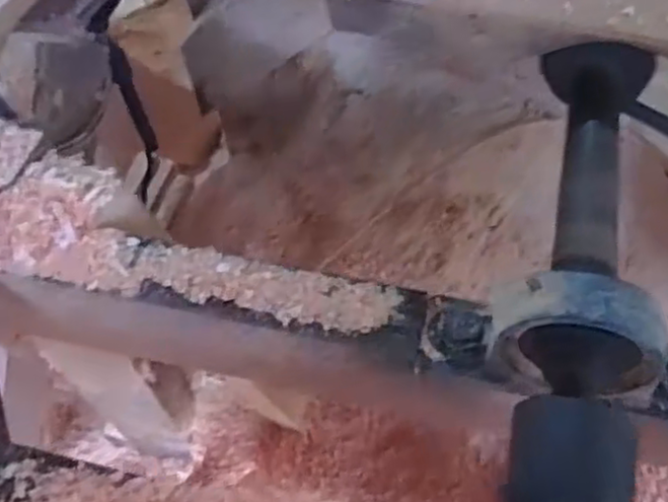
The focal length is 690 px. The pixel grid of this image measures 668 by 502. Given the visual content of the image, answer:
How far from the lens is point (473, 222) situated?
886 millimetres

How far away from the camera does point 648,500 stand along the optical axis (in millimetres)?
827

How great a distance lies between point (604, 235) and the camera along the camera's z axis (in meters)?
0.411

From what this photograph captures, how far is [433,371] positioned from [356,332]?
0.176 feet

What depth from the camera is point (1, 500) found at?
0.412 metres

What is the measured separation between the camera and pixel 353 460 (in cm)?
82.5

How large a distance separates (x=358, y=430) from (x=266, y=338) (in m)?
0.409

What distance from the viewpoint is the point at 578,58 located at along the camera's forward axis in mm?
469

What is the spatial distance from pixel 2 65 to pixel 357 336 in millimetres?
350

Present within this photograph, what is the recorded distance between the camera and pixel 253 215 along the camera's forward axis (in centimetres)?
95.4

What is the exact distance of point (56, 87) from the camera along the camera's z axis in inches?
22.98

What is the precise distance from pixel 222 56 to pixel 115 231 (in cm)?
46.0

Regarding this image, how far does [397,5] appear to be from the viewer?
0.467 m

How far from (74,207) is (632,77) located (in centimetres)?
40.2

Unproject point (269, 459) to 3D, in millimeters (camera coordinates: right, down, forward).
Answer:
(-71, 245, 897)

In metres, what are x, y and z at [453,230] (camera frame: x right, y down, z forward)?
(0.158, -0.030, 0.878)

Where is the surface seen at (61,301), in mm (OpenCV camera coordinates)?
(-172, 28, 480)
